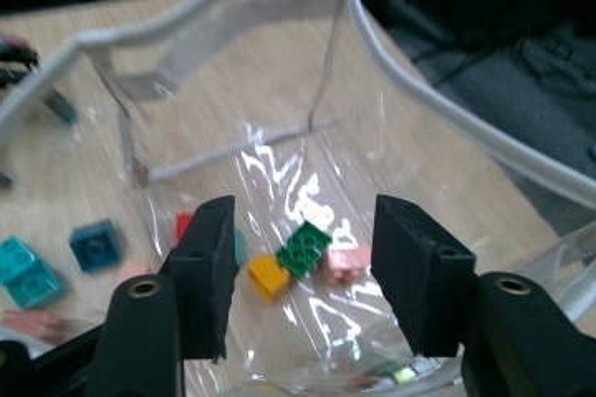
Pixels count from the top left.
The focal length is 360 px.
- I need the width of the blue brick seen at (x=93, y=242). (in inches) Use a full sentence.
- The blue brick seen at (x=93, y=242) is roughly 1.4 inches across.
